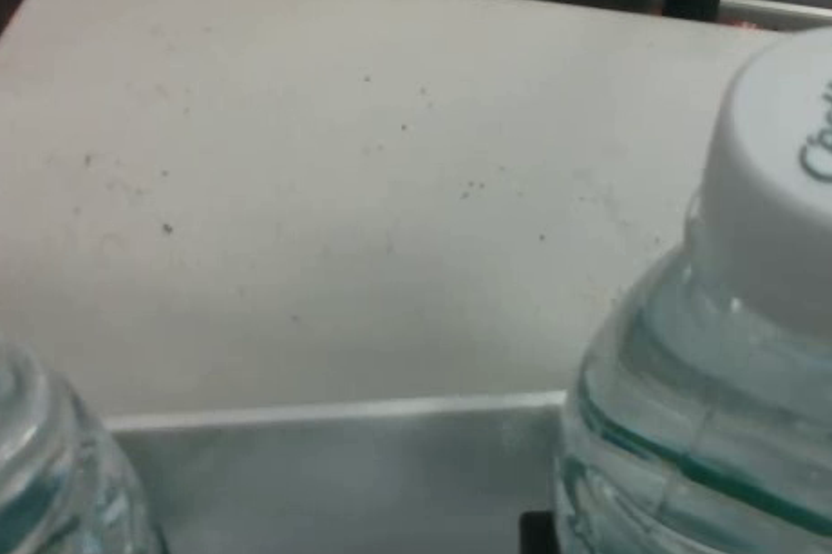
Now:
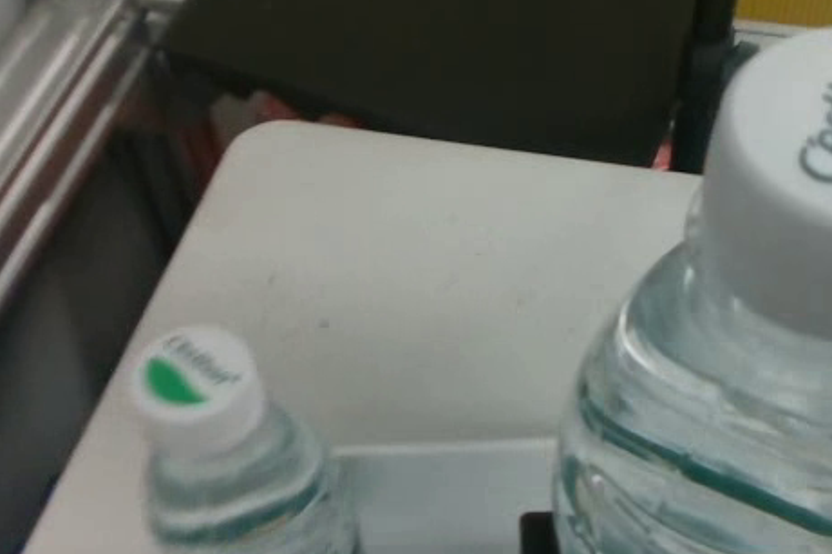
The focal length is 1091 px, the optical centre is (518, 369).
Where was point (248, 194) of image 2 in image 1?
[59, 42]
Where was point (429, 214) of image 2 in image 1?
[331, 71]
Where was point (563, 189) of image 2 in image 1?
[525, 38]
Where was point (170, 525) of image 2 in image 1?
out of view
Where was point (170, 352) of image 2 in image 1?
out of view
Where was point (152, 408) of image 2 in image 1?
out of view
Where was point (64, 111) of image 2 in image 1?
out of view
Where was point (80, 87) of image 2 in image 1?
out of view
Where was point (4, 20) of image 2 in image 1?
out of view
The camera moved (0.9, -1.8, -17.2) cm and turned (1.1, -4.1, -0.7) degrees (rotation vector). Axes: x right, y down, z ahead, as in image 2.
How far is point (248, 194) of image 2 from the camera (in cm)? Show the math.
Same point in image 1: (59, 42)
Lens distortion: small
Without the rotation = (59, 42) rotated by (-1.1, 4.1, 0.7) degrees = (154, 68)
Disparity in y = 68 - 194 = -126 px
Pixels from centre = 68 - 369 = -301 px
Depth = (focal length * move down - pixels from centre * move ahead) / disparity = (1091 * (-1.8) - (-301) * (-17.2)) / (-126) = (-1963.8 - 5177.2) / (-126) = -7141 / (-126) = 56.7 cm
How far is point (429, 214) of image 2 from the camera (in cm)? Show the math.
Same point in image 1: (331, 71)
Lens distortion: small
Without the rotation = (331, 71) rotated by (-1.1, 4.1, 0.7) degrees = (415, 94)
Disparity in y = 94 - 214 = -120 px
Pixels from centre = 94 - 369 = -275 px
Depth = (focal length * move down - pixels from centre * move ahead) / disparity = (1091 * (-1.8) - (-275) * (-17.2)) / (-120) = (-1963.8 - 4730) / (-120) = -6693.8 / (-120) = 55.8 cm
